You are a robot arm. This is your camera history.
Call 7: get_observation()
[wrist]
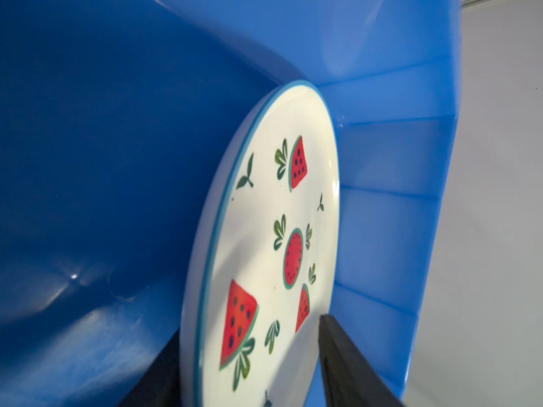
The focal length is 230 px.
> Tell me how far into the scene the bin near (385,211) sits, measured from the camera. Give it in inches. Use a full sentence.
Measured from the camera, the bin near (385,211) is 8.6 in away.
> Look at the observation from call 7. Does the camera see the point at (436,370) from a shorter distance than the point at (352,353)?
nope
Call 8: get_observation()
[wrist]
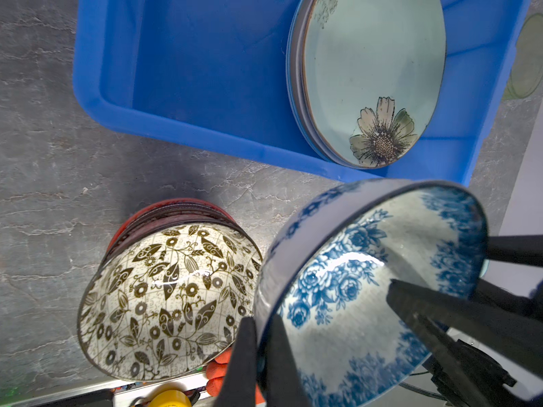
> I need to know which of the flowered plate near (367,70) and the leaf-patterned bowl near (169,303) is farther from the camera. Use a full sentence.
Checking the flowered plate near (367,70) against the leaf-patterned bowl near (169,303), the farther from the camera turns out to be the flowered plate.
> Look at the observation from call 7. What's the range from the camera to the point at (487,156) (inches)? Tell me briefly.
The point at (487,156) sits 20.2 in from the camera.
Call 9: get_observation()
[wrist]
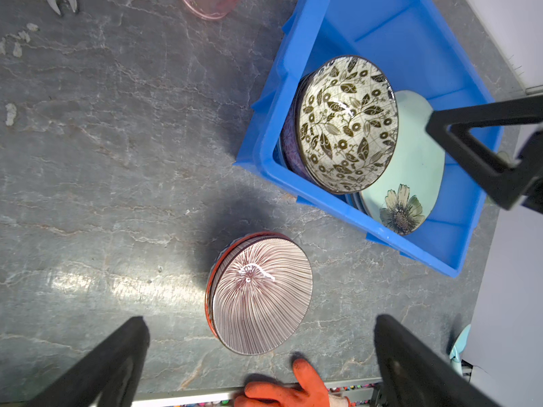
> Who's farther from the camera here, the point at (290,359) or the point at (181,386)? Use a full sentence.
In this photo, of the point at (290,359) and the point at (181,386), the more distant one is the point at (290,359).
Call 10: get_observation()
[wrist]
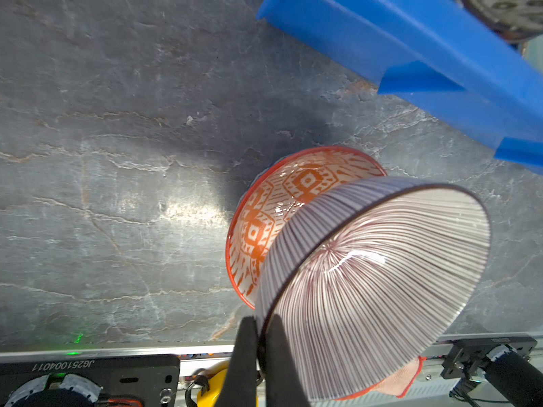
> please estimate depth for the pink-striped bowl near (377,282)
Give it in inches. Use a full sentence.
Measured from the camera, the pink-striped bowl near (377,282) is 5.8 in away.
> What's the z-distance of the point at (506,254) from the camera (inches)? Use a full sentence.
The camera sees the point at (506,254) at a depth of 12.8 in.
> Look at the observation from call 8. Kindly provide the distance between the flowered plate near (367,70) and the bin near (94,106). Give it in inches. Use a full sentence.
Between the flowered plate near (367,70) and the bin near (94,106), the distance is 10.3 in.
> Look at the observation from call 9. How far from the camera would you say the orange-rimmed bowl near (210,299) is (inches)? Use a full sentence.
The distance from the camera to the orange-rimmed bowl near (210,299) is 8.3 in.
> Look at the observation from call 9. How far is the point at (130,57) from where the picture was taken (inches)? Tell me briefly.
The point at (130,57) is at a depth of 8.2 in.
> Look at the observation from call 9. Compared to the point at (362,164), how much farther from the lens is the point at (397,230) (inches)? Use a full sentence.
How much farther the point at (397,230) is than the point at (362,164) from the camera: 4.0 in.
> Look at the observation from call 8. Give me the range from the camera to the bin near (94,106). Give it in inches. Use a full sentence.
Along the camera's viewing axis, the bin near (94,106) is 4.4 in out.
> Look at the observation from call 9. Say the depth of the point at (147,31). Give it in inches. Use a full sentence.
The distance from the camera to the point at (147,31) is 8.4 in.
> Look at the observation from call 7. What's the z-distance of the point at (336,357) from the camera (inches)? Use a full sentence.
Looking through the camera, the point at (336,357) is about 3.1 in away.
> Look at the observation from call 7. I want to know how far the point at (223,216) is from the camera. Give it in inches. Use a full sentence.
Along the camera's viewing axis, the point at (223,216) is 2.7 in out.
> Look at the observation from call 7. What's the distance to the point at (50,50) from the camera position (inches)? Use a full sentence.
The point at (50,50) has a depth from the camera of 2.7 in.
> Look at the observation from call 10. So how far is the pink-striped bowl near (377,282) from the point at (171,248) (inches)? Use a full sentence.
The actual distance between the pink-striped bowl near (377,282) and the point at (171,248) is close to 6.0 in.
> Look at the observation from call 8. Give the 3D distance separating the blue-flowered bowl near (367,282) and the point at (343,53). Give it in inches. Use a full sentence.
The blue-flowered bowl near (367,282) and the point at (343,53) sit about 8.3 in from each other.
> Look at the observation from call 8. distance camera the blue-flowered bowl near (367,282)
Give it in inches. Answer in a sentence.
The distance between the camera and the blue-flowered bowl near (367,282) comes out to 6.0 in.
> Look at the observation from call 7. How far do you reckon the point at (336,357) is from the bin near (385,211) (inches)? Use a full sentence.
In the real scene, the point at (336,357) and the bin near (385,211) are separated by 6.6 in, point to point.
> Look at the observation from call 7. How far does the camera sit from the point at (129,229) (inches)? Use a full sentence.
From the lens, the point at (129,229) is about 3.8 in away.
